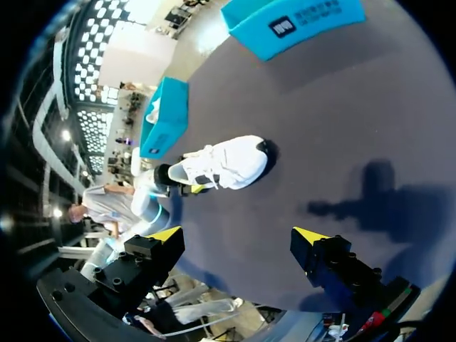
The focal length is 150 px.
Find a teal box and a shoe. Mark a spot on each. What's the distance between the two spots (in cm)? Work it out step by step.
Teal box: pixel (159, 135), depth ≈ 58.6 cm
Shoe: pixel (231, 164), depth ≈ 30.4 cm
Difference across the image ≈ 37.1 cm
Depth difference = 58.6 − 30.4 = 28.2 cm
Distance = √(difference across the image² + depth difference²) = √(37.1² + 28.2²) = 46.6 cm
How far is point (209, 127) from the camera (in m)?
0.475
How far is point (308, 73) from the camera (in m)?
0.248
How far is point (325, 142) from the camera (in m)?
0.236
